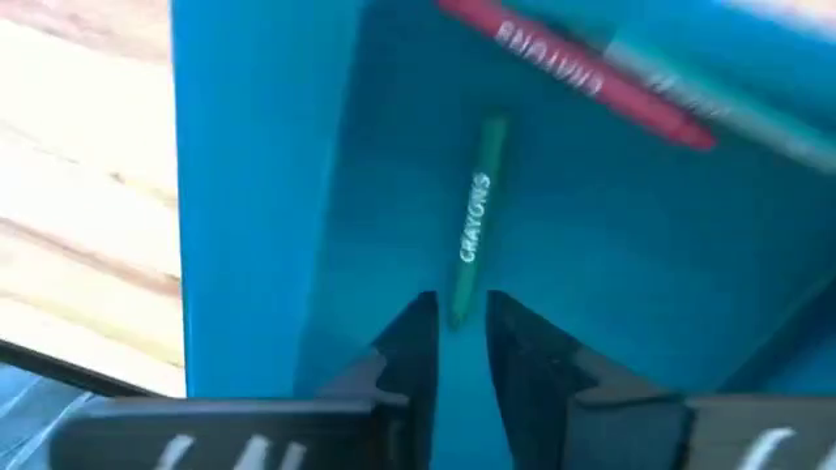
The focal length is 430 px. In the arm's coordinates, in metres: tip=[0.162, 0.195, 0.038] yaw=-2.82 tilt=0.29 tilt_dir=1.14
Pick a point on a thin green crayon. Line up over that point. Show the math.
Thin green crayon: at (473, 223)
Spot straight below the gripper: (484, 219)
Error right in the image ≈ -0.004 m
Error up in the image ≈ -0.002 m
Image right, in the arm's axes = (cos(yaw), sin(yaw)) = (cos(-2.82), sin(-2.82)) = (-0.949, -0.316)
Image up, in the arm's axes = (-sin(yaw), cos(yaw)) = (0.316, -0.949)
Move = error right × image right + error up × image up = -0.004 × (-0.949, -0.316) + (-0.002) × (0.316, -0.949) = (0.003, 0.003) m
Target = tip + move = (0.162, 0.195) + (0.003, 0.003) = (0.165, 0.198) m
Distance to move = √(0.003² + 0.003²) = 0.004 m
Lined up before the move (within 0.02 m)? 0.004 < 0.02, so yes
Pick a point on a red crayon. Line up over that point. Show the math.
Red crayon: at (589, 80)
Spot straight below the gripper: (484, 219)
Error right in the image ≈ 0.025 m
Error up in the image ≈ 0.047 m
Image right, in the arm's axes = (cos(yaw), sin(yaw)) = (cos(-2.82), sin(-2.82)) = (-0.949, -0.316)
Image up, in the arm's axes = (-sin(yaw), cos(yaw)) = (0.316, -0.949)
Move = error right × image right + error up × image up = 0.025 × (-0.949, -0.316) + 0.047 × (0.316, -0.949) = (-0.009, -0.053) m
Target = tip + move = (0.162, 0.195) + (-0.009, -0.053) = (0.153, 0.142) m
Distance to move = √((-0.009)² + (-0.053)²) = 0.054 m
Lined up before the move (within 0.02 m)? 0.054 ≥ 0.02, so no
